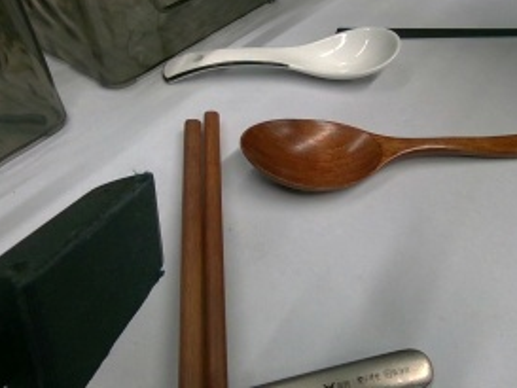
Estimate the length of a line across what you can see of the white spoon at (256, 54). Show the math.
Real span ~ 12.3 cm
Endpoints: (178, 55), (396, 53)
Span in the image = sqrt((396 - 178)**2 + (55 - 53)**2) = 218 px
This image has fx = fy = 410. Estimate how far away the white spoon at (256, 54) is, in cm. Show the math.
Distance = focal length * real span / span in the image = 410 * 12.3 / 218 = 23.1 cm
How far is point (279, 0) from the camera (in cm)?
30.3
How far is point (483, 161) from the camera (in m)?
0.219
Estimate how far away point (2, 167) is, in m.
0.174
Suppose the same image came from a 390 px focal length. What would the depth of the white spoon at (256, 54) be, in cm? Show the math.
Distance = focal length * real span / span in the image = 390 * 12.3 / 218 = 22.0 cm
